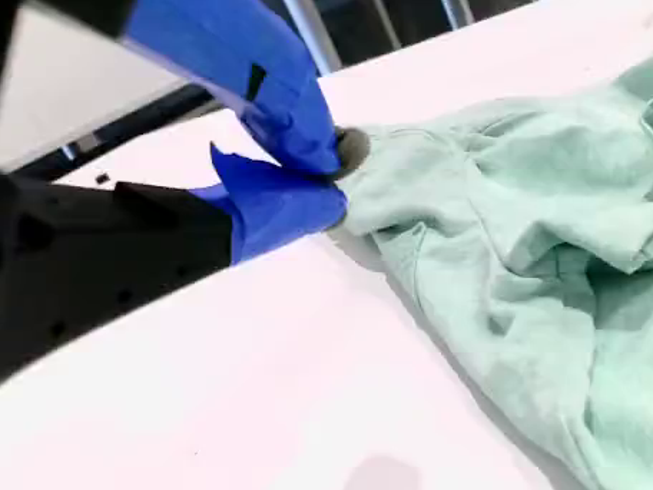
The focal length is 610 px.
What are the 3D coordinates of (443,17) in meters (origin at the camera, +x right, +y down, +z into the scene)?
(0.403, -0.869, 2.057)

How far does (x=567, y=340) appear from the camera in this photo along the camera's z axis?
0.432 ft

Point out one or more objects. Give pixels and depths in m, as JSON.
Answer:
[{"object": "shirt", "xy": [625, 244], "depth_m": 0.131}]

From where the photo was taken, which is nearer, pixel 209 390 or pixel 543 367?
pixel 543 367

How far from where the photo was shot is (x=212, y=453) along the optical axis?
0.173m

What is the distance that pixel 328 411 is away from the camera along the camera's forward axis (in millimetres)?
164

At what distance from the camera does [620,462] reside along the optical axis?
104 mm

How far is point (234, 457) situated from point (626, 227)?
0.115m

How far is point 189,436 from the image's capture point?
0.612 ft

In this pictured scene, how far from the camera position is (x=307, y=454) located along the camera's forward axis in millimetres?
153

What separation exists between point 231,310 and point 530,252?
5.63 inches

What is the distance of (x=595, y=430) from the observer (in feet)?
0.368

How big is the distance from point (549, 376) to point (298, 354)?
92 millimetres

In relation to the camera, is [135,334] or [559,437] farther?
[135,334]

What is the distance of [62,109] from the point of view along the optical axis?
3.062 ft

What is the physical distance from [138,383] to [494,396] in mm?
148

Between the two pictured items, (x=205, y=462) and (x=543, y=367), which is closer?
(x=543, y=367)

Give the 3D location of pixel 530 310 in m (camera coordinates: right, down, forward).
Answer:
(0.048, 0.017, 0.142)
